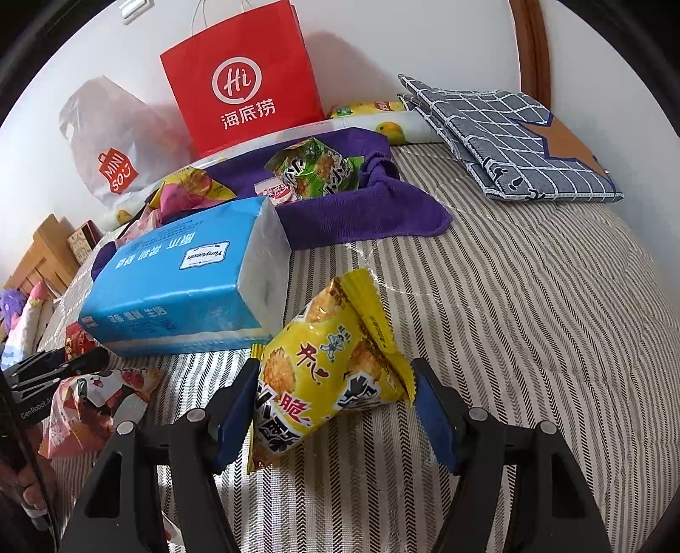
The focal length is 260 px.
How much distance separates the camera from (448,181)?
24.3 centimetres

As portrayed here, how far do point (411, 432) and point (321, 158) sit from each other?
0.19m

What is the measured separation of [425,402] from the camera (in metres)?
0.09

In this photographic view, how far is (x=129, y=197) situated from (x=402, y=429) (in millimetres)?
561

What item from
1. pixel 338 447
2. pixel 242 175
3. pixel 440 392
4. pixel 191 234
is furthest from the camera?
pixel 242 175

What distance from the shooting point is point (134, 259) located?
136mm

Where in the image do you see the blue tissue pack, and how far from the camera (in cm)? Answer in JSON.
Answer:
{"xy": [187, 281], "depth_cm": 11.0}

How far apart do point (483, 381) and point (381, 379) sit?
0.06 metres

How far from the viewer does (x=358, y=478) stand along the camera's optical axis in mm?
93

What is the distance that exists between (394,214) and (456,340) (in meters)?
0.10

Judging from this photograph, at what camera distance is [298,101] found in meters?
0.32

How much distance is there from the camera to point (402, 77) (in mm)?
289

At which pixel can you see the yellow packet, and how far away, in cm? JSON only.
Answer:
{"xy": [327, 374], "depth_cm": 8.2}

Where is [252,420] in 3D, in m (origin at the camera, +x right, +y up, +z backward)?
(-0.033, -0.049, -0.091)

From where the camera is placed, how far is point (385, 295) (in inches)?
6.18

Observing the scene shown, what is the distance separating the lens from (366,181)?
0.20m

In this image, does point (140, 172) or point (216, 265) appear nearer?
point (216, 265)

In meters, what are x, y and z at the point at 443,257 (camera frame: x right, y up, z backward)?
(0.074, 0.027, -0.169)
